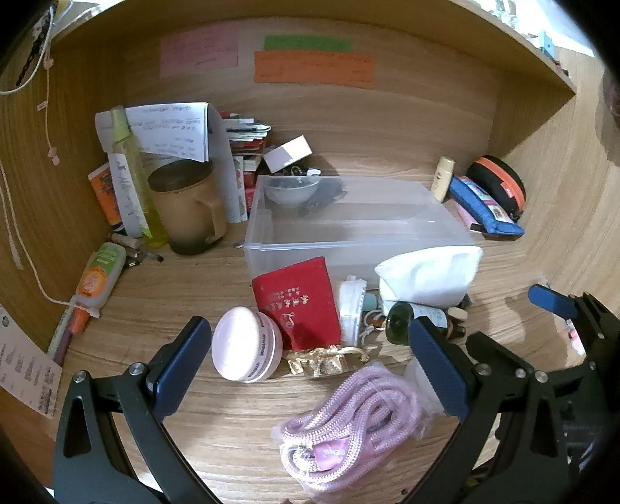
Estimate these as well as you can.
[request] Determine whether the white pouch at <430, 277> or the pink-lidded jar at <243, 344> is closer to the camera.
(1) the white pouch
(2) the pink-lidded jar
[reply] 2
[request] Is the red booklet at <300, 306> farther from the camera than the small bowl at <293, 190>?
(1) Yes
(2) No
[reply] 2
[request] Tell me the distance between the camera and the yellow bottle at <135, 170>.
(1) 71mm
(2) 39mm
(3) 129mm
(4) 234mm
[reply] 4
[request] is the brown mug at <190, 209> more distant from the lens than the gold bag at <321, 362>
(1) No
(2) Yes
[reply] 2
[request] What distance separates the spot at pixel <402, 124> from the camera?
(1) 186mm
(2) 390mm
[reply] 2
